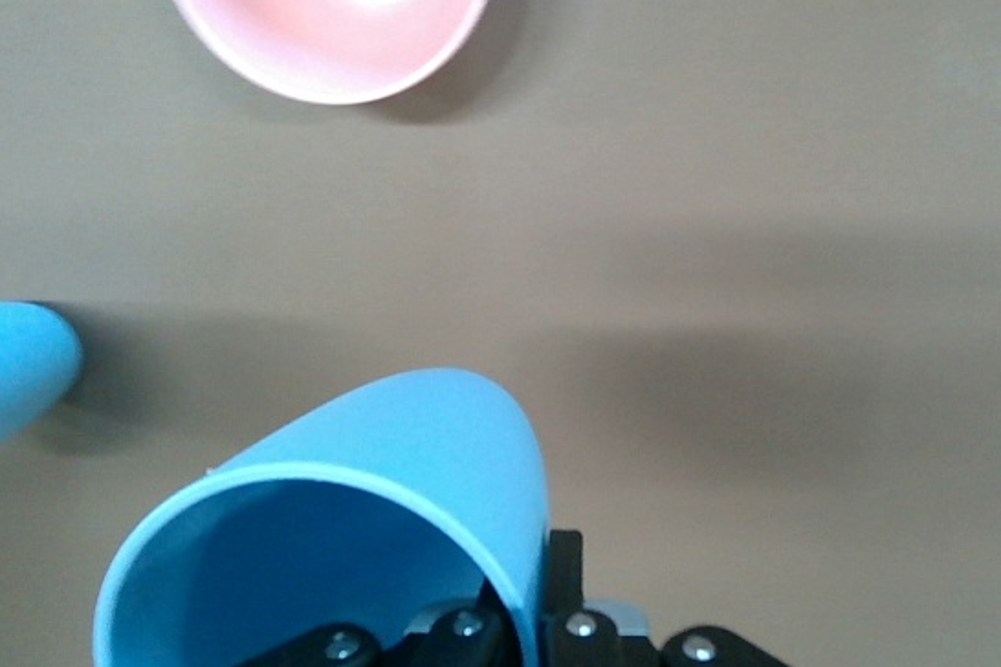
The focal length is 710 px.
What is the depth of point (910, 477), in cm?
38.9
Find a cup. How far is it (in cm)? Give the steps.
Location: (396, 497)
Endpoints: (133, 531), (542, 565)
Span in pixels = sqrt((542 - 133)**2 + (565 - 531)**2) = 410 px
Physical span ~ 7.2 cm
Depth = focal length * physical span / span in pixels = 710 * 7.2 / 410 = 12.5 cm
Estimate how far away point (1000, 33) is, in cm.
33.0
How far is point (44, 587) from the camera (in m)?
0.417
